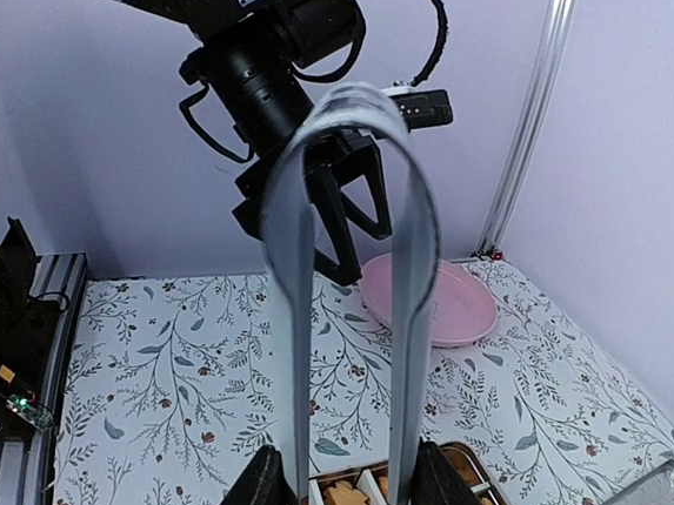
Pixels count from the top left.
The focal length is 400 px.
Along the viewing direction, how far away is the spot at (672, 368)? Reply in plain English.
I'd estimate 0.41 metres.
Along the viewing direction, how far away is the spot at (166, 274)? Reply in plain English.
I'd estimate 0.58 metres.
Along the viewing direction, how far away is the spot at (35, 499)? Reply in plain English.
I'd estimate 0.22 metres.
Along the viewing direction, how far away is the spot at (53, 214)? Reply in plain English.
I'd estimate 0.47 metres.
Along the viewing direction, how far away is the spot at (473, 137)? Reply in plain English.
I'd estimate 0.64 metres.
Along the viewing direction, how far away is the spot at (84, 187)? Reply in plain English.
I'd estimate 0.47 metres.
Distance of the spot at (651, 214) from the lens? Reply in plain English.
Looks like 0.45 metres.
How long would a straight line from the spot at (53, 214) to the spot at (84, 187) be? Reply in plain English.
Roughly 0.07 metres.
